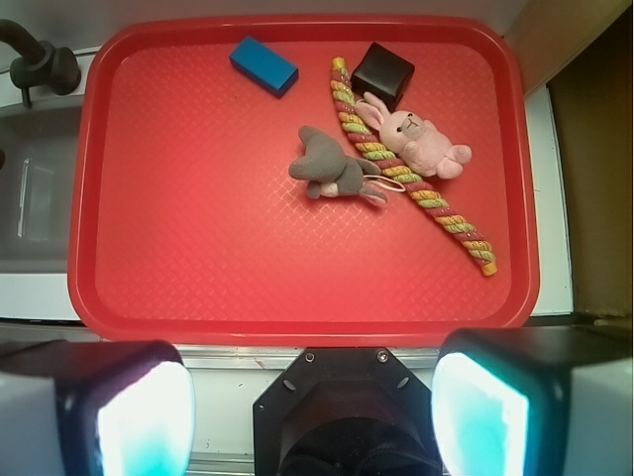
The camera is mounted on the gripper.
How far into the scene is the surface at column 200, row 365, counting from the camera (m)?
Approximately 0.294 m.
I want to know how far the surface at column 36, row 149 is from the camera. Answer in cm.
Approximately 33.7 cm.
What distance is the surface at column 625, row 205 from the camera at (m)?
Approximately 0.236 m.
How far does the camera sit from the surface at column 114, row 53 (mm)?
Approximately 319 mm.
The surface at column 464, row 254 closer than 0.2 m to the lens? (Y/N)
N.
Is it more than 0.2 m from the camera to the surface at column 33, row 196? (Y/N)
Y.
